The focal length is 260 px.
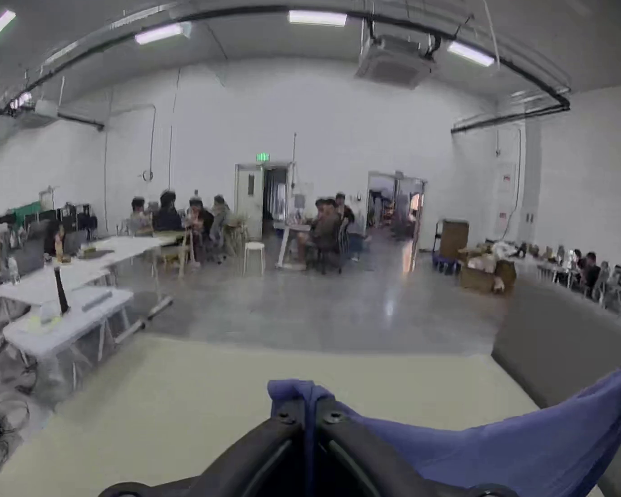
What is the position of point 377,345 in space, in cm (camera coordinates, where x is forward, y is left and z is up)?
(216.1, -61.2, -86.4)

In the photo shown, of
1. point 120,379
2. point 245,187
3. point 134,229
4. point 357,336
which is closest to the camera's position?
point 120,379

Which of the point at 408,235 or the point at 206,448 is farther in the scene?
the point at 408,235

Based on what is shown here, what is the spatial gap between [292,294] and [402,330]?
1.43 m

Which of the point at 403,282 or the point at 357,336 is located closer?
the point at 357,336

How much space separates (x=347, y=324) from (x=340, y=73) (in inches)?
260.08

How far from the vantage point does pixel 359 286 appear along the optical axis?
148.60 inches

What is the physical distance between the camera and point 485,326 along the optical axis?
2598mm

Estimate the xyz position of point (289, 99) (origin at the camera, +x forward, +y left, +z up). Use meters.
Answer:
(6.157, 0.536, 3.981)

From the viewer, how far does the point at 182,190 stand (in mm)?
6434

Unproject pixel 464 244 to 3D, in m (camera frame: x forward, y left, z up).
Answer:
(4.858, -3.262, 0.185)

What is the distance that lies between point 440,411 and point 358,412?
328 millimetres

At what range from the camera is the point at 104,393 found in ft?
2.17

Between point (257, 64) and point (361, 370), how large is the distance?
7.63 metres

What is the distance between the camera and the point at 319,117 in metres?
6.29

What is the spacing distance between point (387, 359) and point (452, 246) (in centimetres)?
473.1

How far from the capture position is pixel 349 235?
19.106ft

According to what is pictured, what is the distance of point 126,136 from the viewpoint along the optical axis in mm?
6016

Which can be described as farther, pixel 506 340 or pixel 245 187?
pixel 245 187

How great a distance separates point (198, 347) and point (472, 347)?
8.126ft

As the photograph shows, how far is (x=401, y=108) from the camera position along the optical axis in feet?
20.48

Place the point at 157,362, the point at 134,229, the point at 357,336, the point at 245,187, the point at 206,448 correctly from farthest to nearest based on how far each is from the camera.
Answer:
the point at 245,187, the point at 134,229, the point at 357,336, the point at 157,362, the point at 206,448

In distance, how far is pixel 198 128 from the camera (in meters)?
6.17
